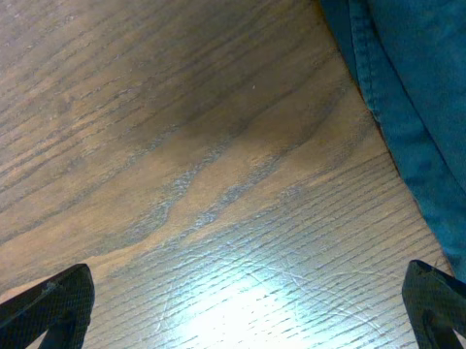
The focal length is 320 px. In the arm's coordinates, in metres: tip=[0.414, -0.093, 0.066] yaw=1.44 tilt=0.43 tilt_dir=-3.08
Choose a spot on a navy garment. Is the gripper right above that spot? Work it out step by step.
Navy garment: pixel (452, 59)
Where the gripper would land: (258, 236)
Offset right in the picture: about 0.096 m
Offset up in the picture: about 0.091 m
Picture right, in the arm's axes = (cos(yaw), sin(yaw)) = (cos(1.44), sin(1.44)) = (0.130, 0.991)
Picture up, in the arm's axes = (-sin(yaw), cos(yaw)) = (-0.991, 0.130)
Move = offset right * picture right + offset up * picture up = 0.096 * (0.130, 0.991) + 0.091 * (-0.991, 0.130) = (-0.078, 0.107) m
Target = tip + move = (0.414, -0.093) + (-0.078, 0.107) = (0.336, 0.014) m
Distance to move = sqrt((-0.078)^2 + 0.107^2) = 0.132 m
Lined up (within 0.02 m)? 0.132 >= 0.02, so no
